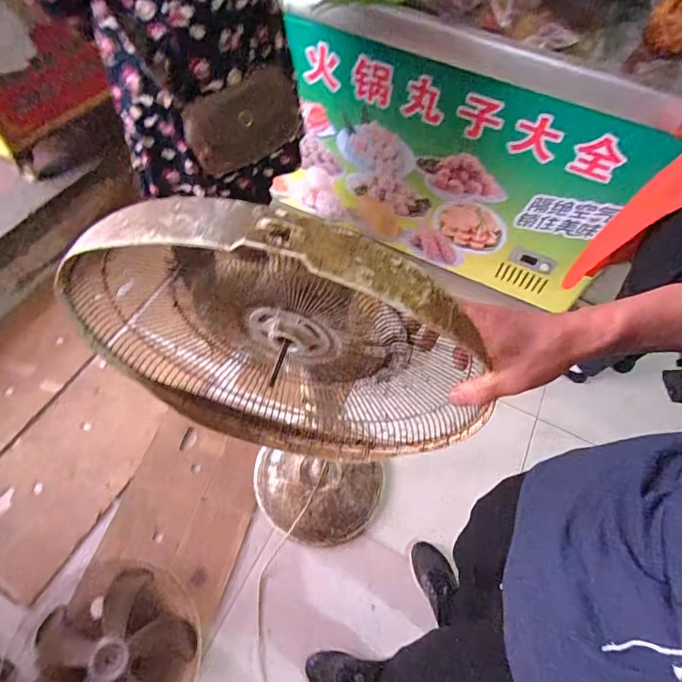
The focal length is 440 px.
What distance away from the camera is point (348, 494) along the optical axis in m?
1.252

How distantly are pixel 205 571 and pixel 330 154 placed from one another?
1304 mm

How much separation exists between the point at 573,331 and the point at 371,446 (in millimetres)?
343

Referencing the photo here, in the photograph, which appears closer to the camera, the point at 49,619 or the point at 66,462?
the point at 49,619

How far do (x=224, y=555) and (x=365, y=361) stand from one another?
3.055 feet

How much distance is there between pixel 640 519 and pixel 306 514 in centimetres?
96.3

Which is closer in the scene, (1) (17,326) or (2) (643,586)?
(2) (643,586)

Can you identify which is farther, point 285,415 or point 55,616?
point 55,616

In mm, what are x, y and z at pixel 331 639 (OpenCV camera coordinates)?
(-23, 761, 1131)

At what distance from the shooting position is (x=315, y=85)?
1.304 metres

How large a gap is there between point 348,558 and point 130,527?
592 millimetres

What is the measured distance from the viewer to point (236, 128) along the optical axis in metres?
0.914

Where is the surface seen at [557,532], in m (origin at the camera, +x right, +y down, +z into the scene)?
(0.224, 0.198, 0.459)

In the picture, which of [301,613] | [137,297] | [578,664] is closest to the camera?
[578,664]

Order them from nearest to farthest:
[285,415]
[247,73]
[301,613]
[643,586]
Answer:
[643,586]
[285,415]
[247,73]
[301,613]

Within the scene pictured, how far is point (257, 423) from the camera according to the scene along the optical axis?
67.2cm

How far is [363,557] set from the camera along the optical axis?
1222mm

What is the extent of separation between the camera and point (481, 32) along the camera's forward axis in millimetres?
1065

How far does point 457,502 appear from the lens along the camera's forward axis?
48.20 inches

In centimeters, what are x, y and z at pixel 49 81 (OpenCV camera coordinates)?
(-88.2, -78.7, 134.2)

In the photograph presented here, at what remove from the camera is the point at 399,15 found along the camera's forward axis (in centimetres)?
109.8

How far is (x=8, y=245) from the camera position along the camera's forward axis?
4.819 ft

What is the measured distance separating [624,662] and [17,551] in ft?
4.348
